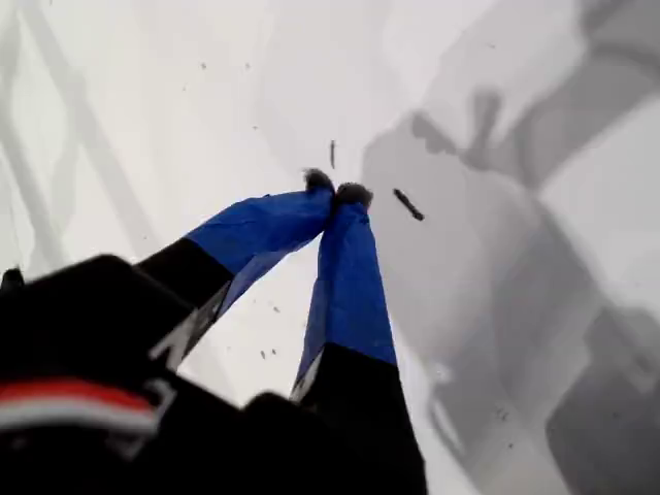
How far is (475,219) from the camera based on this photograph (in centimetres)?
17.3

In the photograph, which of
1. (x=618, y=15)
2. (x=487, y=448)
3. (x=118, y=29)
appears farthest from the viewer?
(x=118, y=29)

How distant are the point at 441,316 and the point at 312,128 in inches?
3.73

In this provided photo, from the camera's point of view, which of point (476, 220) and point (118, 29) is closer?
point (476, 220)

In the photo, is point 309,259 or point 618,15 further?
point 309,259

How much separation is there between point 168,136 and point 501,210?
0.659 ft

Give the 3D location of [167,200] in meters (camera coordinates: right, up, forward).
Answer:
(-0.096, 0.028, 0.306)

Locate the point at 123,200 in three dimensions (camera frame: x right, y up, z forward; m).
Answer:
(-0.138, 0.032, 0.346)

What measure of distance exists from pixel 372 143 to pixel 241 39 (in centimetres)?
9.0

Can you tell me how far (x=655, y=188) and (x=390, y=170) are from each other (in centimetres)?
8.6

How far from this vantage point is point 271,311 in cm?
25.7

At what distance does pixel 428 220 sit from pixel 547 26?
0.07 metres

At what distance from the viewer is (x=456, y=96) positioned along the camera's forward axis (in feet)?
0.56

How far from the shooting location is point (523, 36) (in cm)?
15.3

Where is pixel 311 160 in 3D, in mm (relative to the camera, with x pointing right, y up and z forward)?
(-6, 38, 220)

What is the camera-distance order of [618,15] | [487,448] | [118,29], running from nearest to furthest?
[618,15] → [487,448] → [118,29]

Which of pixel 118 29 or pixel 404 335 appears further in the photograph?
pixel 118 29

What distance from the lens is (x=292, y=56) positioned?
218 mm

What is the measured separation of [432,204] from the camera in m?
0.18

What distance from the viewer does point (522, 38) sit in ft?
0.50

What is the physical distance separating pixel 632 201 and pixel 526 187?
2.9cm

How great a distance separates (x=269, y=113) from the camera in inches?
9.16

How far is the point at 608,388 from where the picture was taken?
15.4 centimetres
